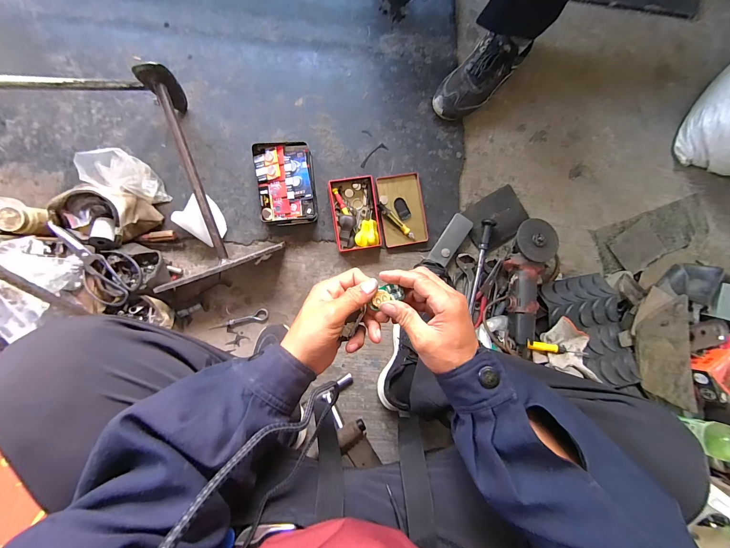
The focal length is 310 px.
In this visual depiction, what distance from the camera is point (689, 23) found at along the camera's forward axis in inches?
28.59

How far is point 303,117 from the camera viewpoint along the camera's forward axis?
0.67m

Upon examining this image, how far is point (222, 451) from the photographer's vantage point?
259mm

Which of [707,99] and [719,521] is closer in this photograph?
[719,521]

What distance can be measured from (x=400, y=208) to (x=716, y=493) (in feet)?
2.62

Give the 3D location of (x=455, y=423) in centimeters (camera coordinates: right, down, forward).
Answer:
(10.1, 16.6, 34.3)

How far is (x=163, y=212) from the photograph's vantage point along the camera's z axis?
0.63 metres

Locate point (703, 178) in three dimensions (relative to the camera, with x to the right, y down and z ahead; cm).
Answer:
(83.3, -23.5, 76.1)

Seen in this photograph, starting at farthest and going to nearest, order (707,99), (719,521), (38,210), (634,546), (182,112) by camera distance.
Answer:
(707,99) → (182,112) → (38,210) → (719,521) → (634,546)

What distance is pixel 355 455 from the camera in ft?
1.57

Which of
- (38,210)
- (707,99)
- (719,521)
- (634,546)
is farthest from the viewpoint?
(707,99)

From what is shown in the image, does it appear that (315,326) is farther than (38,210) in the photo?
No

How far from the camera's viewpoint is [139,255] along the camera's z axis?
1.901 ft

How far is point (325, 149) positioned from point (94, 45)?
0.48 m

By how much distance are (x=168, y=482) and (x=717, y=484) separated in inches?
35.42

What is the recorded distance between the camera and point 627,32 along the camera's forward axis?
0.73m

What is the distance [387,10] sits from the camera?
676mm

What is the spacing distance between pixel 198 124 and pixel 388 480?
71.8cm

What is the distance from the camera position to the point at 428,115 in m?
0.70

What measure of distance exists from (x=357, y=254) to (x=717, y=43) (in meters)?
1.00

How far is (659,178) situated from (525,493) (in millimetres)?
879

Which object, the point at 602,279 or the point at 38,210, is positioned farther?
the point at 602,279

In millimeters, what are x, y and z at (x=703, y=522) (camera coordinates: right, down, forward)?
(509, 374, 465)
